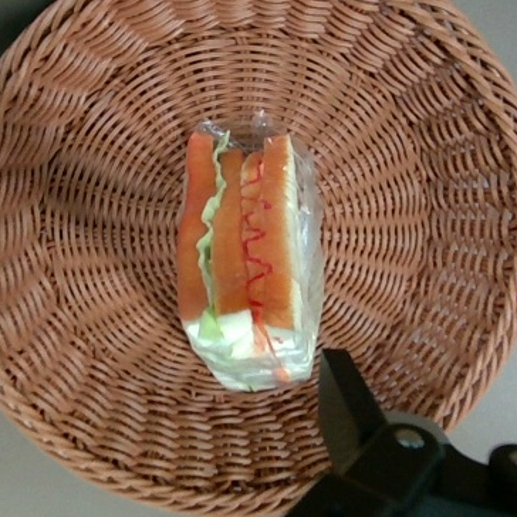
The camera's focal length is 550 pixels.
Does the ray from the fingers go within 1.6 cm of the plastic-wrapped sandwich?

No

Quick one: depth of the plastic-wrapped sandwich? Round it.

20 cm

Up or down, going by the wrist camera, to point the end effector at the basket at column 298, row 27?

Up

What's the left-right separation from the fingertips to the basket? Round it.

6 cm to the right

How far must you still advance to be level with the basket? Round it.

14 cm

